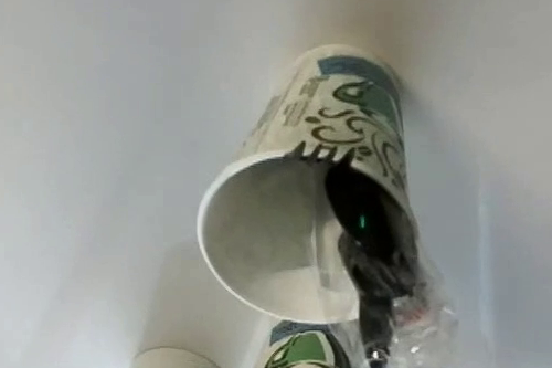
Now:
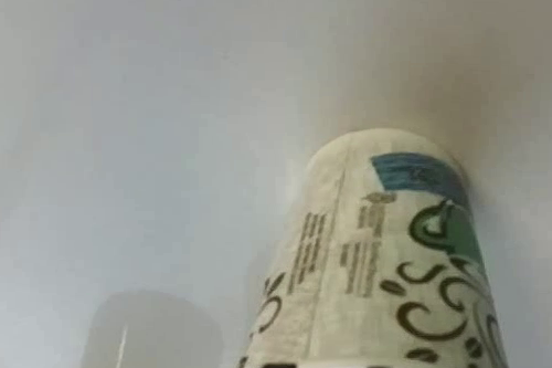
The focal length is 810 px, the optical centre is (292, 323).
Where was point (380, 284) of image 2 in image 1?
[305, 119]
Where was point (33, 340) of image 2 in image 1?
[108, 252]
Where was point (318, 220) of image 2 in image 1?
[277, 98]
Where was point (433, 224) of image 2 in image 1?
[352, 91]
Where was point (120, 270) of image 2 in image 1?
[165, 182]
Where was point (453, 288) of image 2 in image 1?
[357, 122]
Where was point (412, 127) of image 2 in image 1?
[352, 42]
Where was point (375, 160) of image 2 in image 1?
[320, 61]
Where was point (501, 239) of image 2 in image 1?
[434, 128]
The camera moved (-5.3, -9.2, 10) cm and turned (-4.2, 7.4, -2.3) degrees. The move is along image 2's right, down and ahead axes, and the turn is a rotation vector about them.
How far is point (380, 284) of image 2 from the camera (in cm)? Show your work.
In image 1: (305, 119)
Lens distortion: small
Corrected for the turn = (305, 119) rotated by (4.2, -7.4, 2.3) degrees = (209, 52)
Disparity in y = 52 - 284 = -232 px
Pixels from centre = 52 - 323 = -271 px
Depth = (focal length * move down - pixels from centre * move ahead) / disparity = (810 * (-9.2) - (-271) * 10) / (-232) = (-7452 - (-2710)) / (-232) = -4742 / (-232) = 20.4 cm
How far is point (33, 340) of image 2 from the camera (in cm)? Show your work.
In image 1: (108, 252)
Lens distortion: small
Corrected for the turn = (108, 252) rotated by (4.2, -7.4, 2.3) degrees = (-4, 178)
Disparity in y = 178 - 340 = -162 px
Pixels from centre = 178 - 323 = -145 px
Depth = (focal length * move down - pixels from centre * move ahead) / disparity = (810 * (-9.2) - (-145) * 10) / (-162) = (-7452 - (-1450)) / (-162) = -6002 / (-162) = 37.0 cm
